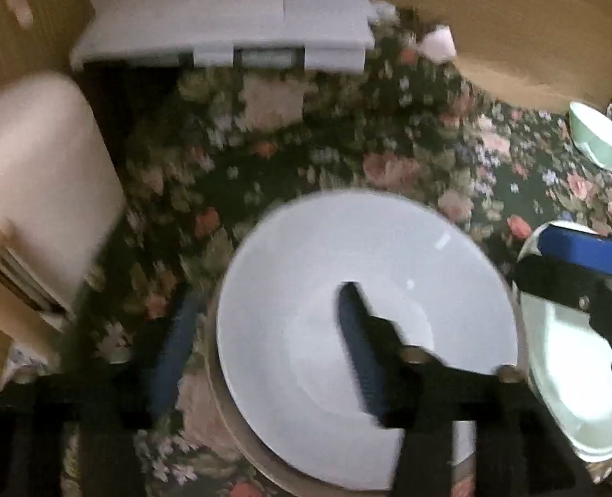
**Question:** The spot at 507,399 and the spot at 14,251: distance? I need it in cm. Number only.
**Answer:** 19.5

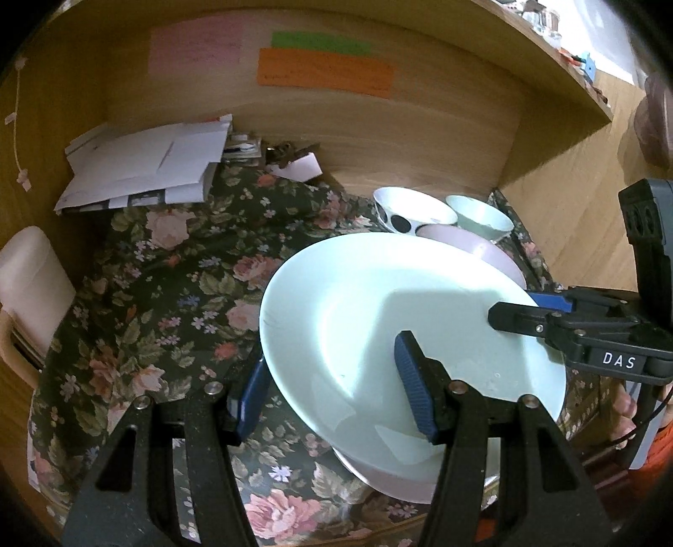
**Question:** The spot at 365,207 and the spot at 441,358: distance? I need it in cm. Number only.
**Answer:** 34.2

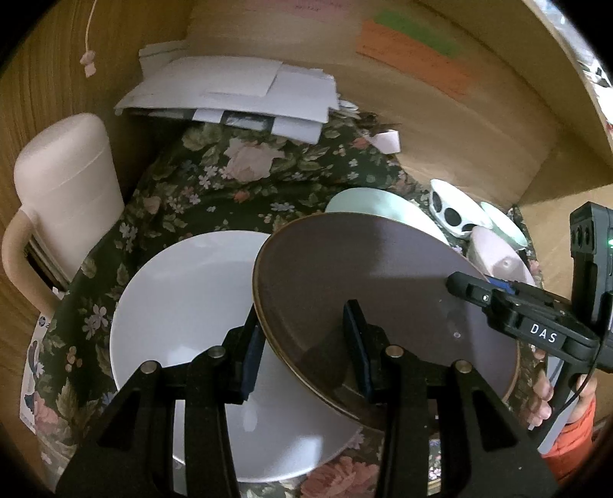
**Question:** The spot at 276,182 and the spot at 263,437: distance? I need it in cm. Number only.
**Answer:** 25.4

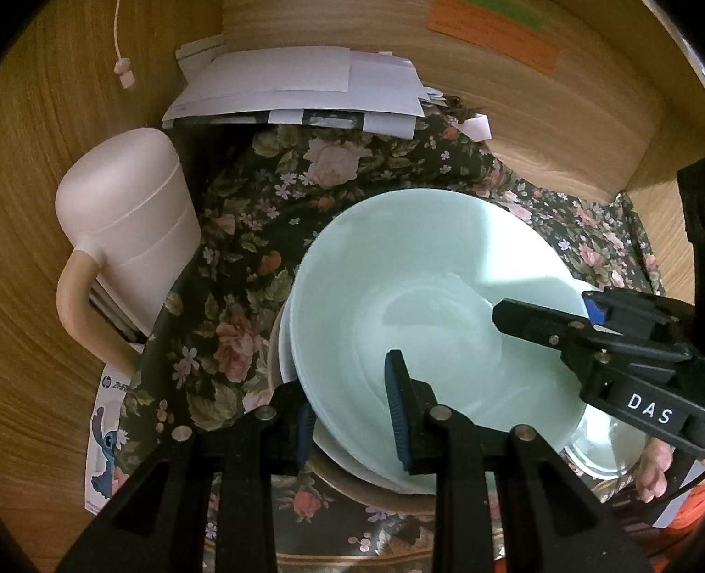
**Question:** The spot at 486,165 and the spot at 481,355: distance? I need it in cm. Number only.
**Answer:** 27.1

